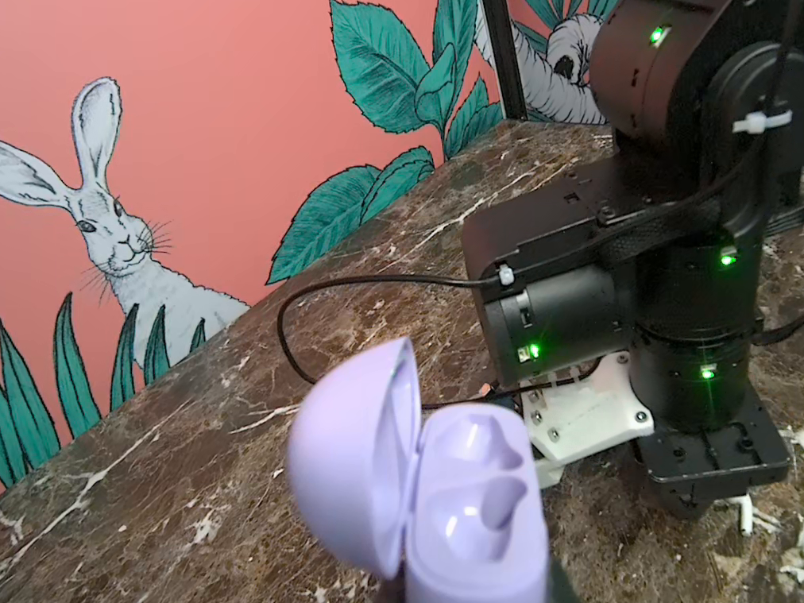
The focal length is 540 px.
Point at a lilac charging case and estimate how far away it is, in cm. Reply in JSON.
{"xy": [469, 562], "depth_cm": 7.0}
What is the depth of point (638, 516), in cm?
34.7
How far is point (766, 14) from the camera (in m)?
0.17
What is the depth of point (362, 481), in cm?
7.1
